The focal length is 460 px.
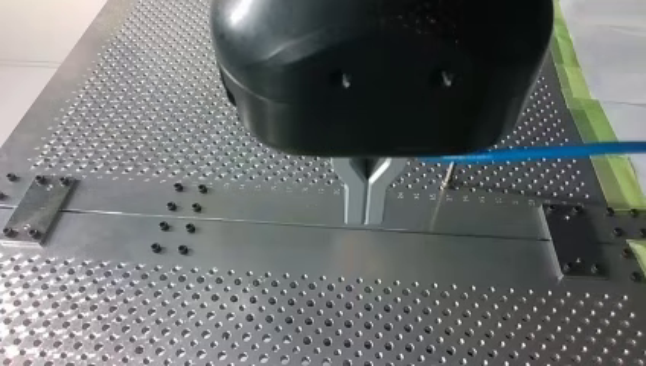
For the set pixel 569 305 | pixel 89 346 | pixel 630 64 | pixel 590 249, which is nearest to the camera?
pixel 89 346

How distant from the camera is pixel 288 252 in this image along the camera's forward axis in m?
0.520

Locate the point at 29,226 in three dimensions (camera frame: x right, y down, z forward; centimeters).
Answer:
(-34.3, 3.3, 53.3)

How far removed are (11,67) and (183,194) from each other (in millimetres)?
1541

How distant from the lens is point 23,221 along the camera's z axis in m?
0.537

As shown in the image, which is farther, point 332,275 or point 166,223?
point 166,223

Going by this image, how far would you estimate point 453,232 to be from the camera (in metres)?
0.542

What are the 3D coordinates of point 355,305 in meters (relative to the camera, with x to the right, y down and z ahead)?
(0.029, 0.112, 0.480)

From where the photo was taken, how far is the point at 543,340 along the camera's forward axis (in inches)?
18.10

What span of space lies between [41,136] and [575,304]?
69.2 centimetres

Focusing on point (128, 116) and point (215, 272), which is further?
point (128, 116)

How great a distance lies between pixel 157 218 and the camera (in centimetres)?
54.8

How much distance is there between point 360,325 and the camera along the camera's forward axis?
18.36 inches

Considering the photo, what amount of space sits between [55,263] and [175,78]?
1.112ft

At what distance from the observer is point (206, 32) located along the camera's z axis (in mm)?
804

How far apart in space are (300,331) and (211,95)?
15.68 inches

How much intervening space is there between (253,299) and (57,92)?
1.538 ft

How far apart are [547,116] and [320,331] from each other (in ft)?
1.518

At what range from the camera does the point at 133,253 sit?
51.6 centimetres

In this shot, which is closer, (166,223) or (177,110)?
(166,223)

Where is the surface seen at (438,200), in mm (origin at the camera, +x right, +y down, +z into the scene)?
(136, 4, 573)

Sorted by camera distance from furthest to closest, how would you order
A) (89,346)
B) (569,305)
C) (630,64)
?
1. (630,64)
2. (569,305)
3. (89,346)

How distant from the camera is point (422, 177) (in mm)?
596
